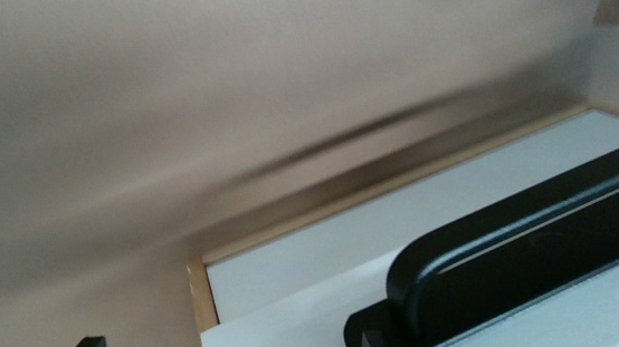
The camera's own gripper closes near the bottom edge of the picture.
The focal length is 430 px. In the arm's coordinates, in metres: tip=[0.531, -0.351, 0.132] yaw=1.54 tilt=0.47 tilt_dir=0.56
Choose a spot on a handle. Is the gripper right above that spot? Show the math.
Handle: at (507, 253)
Going straight down, the gripper lands at: (191, 182)
Error right in the picture ≈ 0.111 m
Error up in the picture ≈ 0.021 m (measured parallel to the ground, though from here the point appears below the landing spot)
Picture right, in the arm's axes = (cos(yaw), sin(yaw)) = (cos(1.54), sin(1.54)) = (0.031, 1.000)
Picture up, in the arm's axes = (-sin(yaw), cos(yaw)) = (-1.000, 0.031)
Move = error right · picture right + error up · picture up = 0.111 · (0.031, 1.000) + 0.021 · (-1.000, 0.031) = (-0.018, 0.112) m
Goal = tip + move = (0.531, -0.351) + (-0.018, 0.112) = (0.513, -0.239) m
Length of the move = √((-0.018)² + 0.112²) = 0.113 m
Lined up (within 0.02 m)? 0.113 ≥ 0.02, so no
